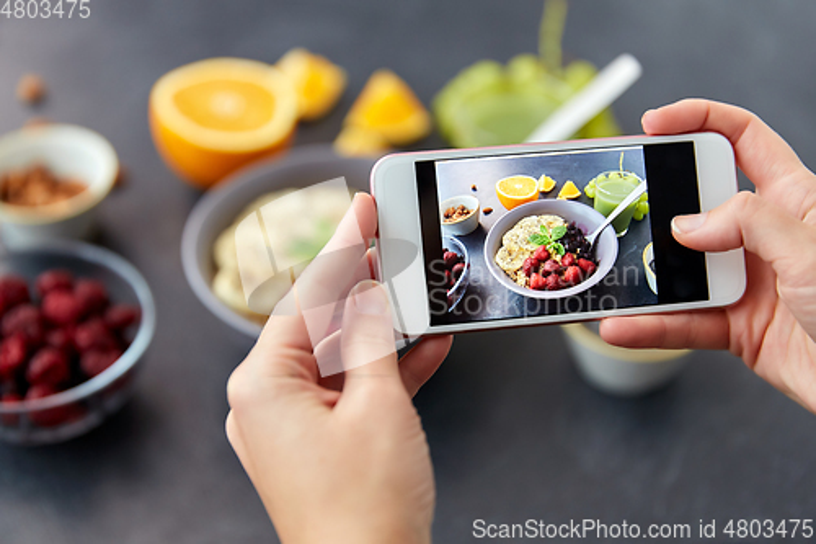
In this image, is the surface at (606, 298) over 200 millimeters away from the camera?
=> Yes
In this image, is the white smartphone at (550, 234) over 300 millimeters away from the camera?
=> Yes
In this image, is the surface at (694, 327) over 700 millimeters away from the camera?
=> No
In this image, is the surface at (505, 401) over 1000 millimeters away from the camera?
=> No
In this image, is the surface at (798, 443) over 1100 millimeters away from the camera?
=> No
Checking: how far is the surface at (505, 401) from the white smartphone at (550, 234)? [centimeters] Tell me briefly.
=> The surface at (505, 401) and the white smartphone at (550, 234) sit about 11.9 centimeters from each other.
